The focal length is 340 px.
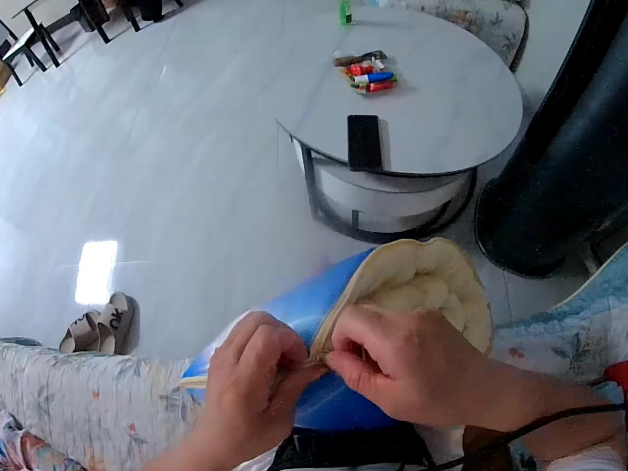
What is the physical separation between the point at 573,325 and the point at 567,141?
1.945 ft

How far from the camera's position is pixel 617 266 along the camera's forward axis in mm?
600

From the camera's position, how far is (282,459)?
403mm

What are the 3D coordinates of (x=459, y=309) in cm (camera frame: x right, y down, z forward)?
(18.3, 9.2, 38.9)

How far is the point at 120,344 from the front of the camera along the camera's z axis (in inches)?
40.45

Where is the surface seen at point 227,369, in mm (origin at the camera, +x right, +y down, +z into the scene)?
(-58, 89, 207)

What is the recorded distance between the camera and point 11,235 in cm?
171.3

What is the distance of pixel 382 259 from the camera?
307mm

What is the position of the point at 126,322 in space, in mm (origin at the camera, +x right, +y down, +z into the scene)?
(-683, 311, 1057)

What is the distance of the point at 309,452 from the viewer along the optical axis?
371mm

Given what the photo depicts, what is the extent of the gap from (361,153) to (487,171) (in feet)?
2.06

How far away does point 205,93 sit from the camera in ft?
5.29

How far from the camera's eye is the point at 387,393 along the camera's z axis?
19.0 cm

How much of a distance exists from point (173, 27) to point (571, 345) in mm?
2782

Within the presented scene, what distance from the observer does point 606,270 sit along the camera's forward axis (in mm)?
632
